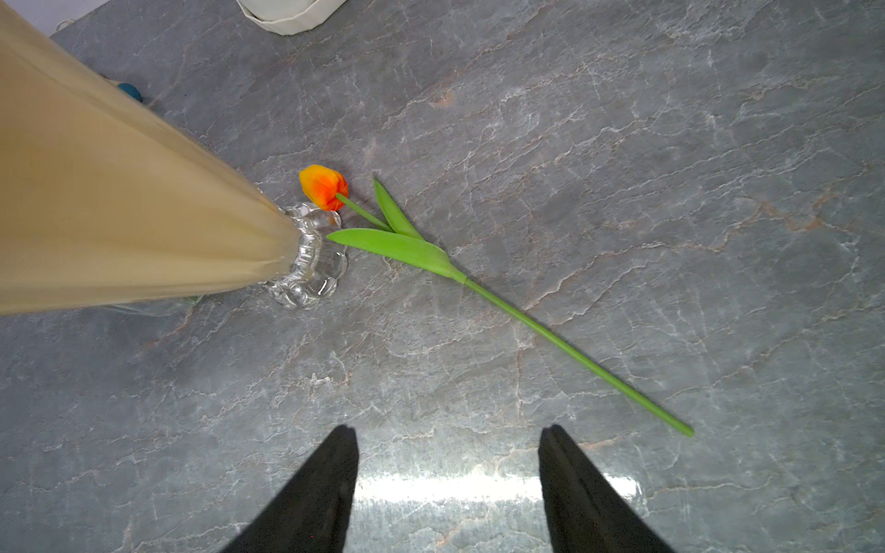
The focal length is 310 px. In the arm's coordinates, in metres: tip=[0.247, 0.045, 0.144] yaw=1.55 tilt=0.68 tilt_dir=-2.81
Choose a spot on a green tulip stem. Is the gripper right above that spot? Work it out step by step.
Green tulip stem: pixel (471, 285)
Going straight down, the gripper lands at: (496, 377)
Error right in the image ≈ -0.016 m
Error up in the image ≈ 0.062 m
Image right, in the arm's axes = (cos(yaw), sin(yaw)) = (cos(1.55), sin(1.55)) = (0.021, 1.000)
Image up, in the arm's axes = (-sin(yaw), cos(yaw)) = (-1.000, 0.021)
Move = error right * image right + error up * image up = -0.016 * (0.021, 1.000) + 0.062 * (-1.000, 0.021) = (-0.062, -0.015) m
Goal = tip + move = (0.247, 0.045) + (-0.062, -0.015) = (0.185, 0.030) m
Distance to move = sqrt((-0.062)^2 + (-0.015)^2) = 0.064 m
Lined up (within 0.02 m)? 0.064 >= 0.02, so no
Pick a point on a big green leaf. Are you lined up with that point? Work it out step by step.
Big green leaf: pixel (404, 248)
Going straight down, the gripper lands at: (496, 377)
Error right in the image ≈ -0.066 m
Error up in the image ≈ 0.088 m
Image right, in the arm's axes = (cos(yaw), sin(yaw)) = (cos(1.55), sin(1.55)) = (0.021, 1.000)
Image up, in the arm's axes = (-sin(yaw), cos(yaw)) = (-1.000, 0.021)
Move = error right * image right + error up * image up = -0.066 * (0.021, 1.000) + 0.088 * (-1.000, 0.021) = (-0.089, -0.064) m
Goal = tip + move = (0.247, 0.045) + (-0.089, -0.064) = (0.158, -0.019) m
Distance to move = sqrt((-0.089)^2 + (-0.064)^2) = 0.110 m
Lined up (within 0.02 m)? 0.110 >= 0.02, so no
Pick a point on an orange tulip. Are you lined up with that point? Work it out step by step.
Orange tulip: pixel (324, 183)
Going straight down, the gripper lands at: (496, 377)
Error right in the image ≈ -0.134 m
Error up in the image ≈ 0.140 m
Image right, in the arm's axes = (cos(yaw), sin(yaw)) = (cos(1.55), sin(1.55)) = (0.021, 1.000)
Image up, in the arm's axes = (-sin(yaw), cos(yaw)) = (-1.000, 0.021)
Move = error right * image right + error up * image up = -0.134 * (0.021, 1.000) + 0.140 * (-1.000, 0.021) = (-0.143, -0.131) m
Goal = tip + move = (0.247, 0.045) + (-0.143, -0.131) = (0.104, -0.086) m
Distance to move = sqrt((-0.143)^2 + (-0.131)^2) = 0.194 m
Lined up (within 0.02 m)? 0.194 >= 0.02, so no
